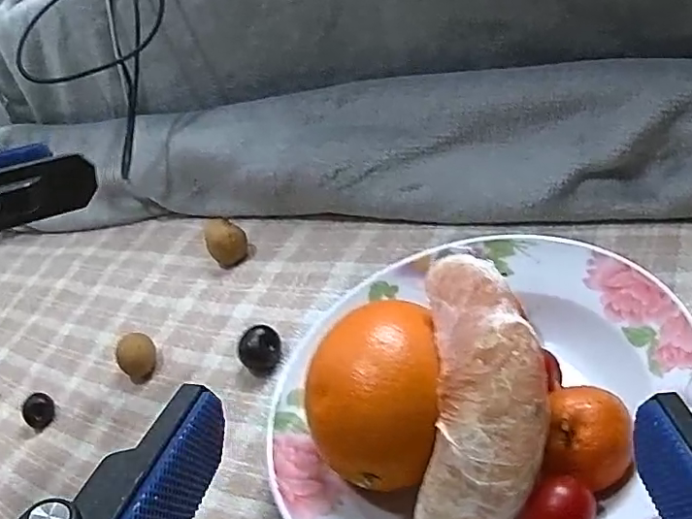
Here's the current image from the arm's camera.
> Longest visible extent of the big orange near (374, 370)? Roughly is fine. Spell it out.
Seven centimetres.
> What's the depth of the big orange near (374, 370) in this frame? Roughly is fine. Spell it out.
Twenty centimetres.
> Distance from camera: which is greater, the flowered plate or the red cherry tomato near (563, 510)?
The flowered plate.
